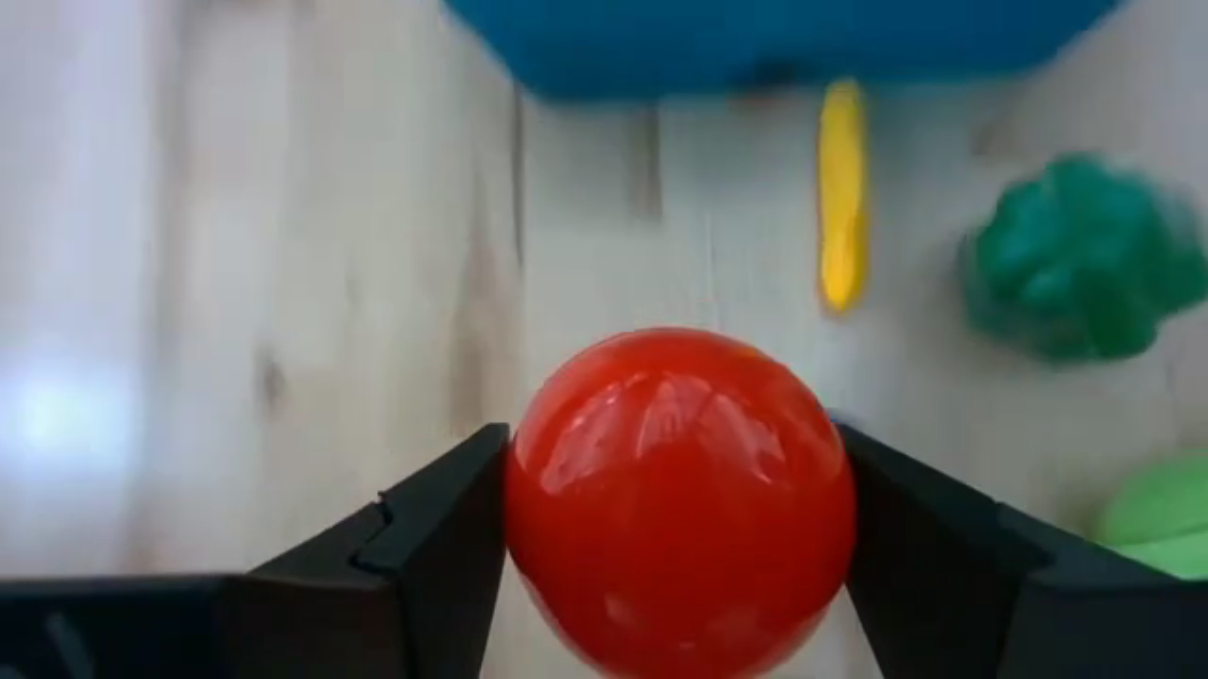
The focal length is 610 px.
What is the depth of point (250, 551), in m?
0.202
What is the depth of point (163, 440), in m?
0.212
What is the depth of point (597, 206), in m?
0.206
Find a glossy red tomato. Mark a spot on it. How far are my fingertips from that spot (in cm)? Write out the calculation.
Where the fingertips would meet: at (666, 453), depth ≈ 11.0 cm
Glossy red tomato: at (682, 496), depth ≈ 8.7 cm
Ahead = object depth - fingertip depth = 8.7 - 11.0 = -2.3 cm
Right of the fingertips ≈ 0.0 cm
Down from the fingertips ≈ 0.2 cm
Total distance = sqrt(ahead^2 + right^2 + down^2) = sqrt((-2.3)^2 + 0.0^2 + 0.2^2) = 2.3 cm
